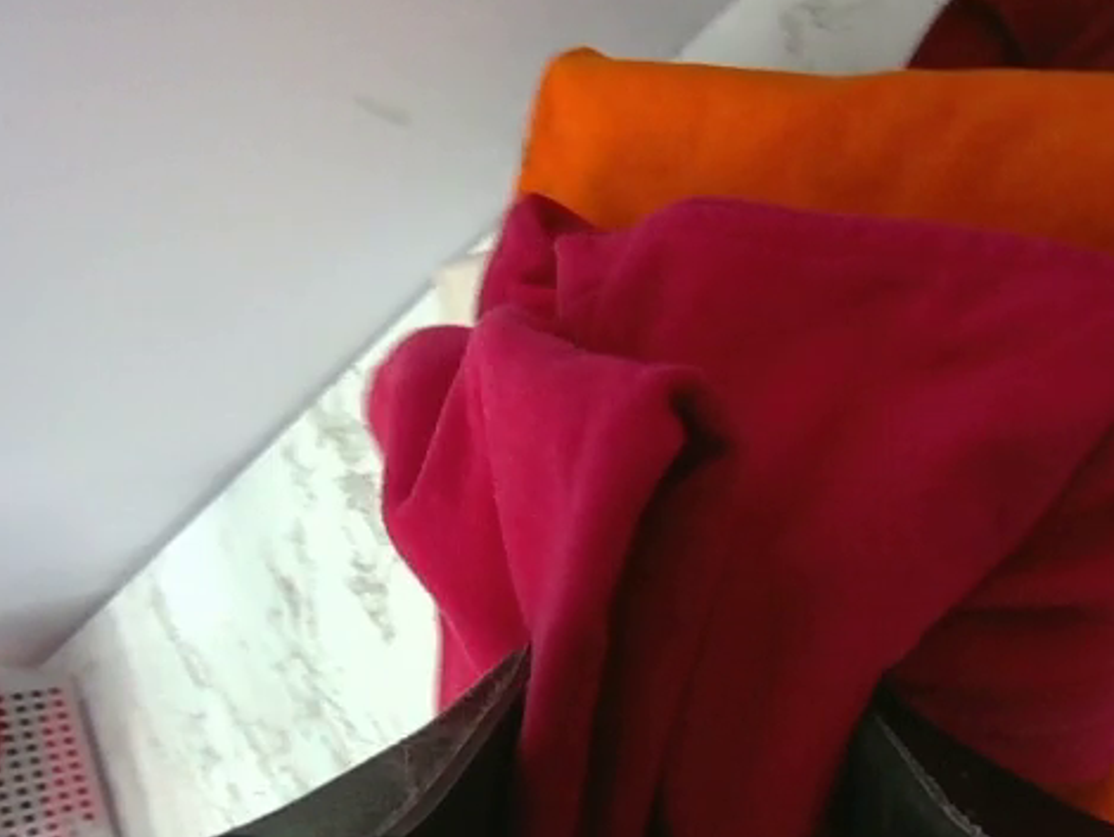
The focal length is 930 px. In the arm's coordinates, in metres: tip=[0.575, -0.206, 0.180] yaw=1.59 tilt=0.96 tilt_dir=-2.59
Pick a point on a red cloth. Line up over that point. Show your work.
Red cloth: at (1041, 27)
Spot straight below the gripper: (996, 588)
Gap right in the image ≈ 0.014 m
Gap up in the image ≈ 0.156 m
Image right, in the arm's axes = (cos(yaw), sin(yaw)) = (cos(1.59), sin(1.59)) = (-0.019, 1.000)
Image up, in the arm's axes = (-sin(yaw), cos(yaw)) = (-1.000, -0.019)
Move = gap right × image right + gap up × image up = 0.014 × (-0.019, 1.000) + 0.156 × (-1.000, -0.019) = (-0.156, 0.011) m
Goal = tip + move = (0.575, -0.206) + (-0.156, 0.011) = (0.419, -0.195) m
Distance to move = √((-0.156)² + 0.011²) = 0.156 m
Lined up before the move (within 0.02 m)? 0.156 ≥ 0.02, so no
